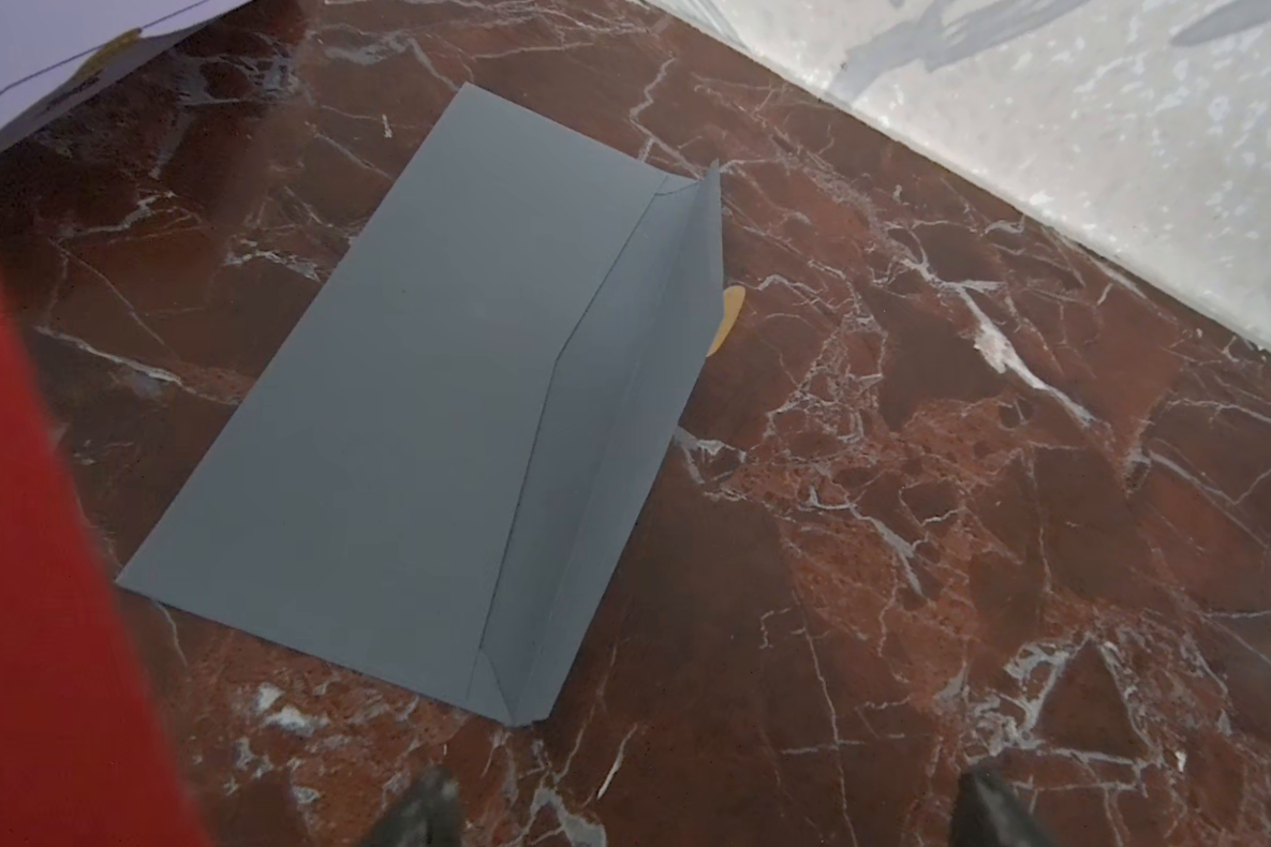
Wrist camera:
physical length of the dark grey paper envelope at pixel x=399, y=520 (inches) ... 8.5
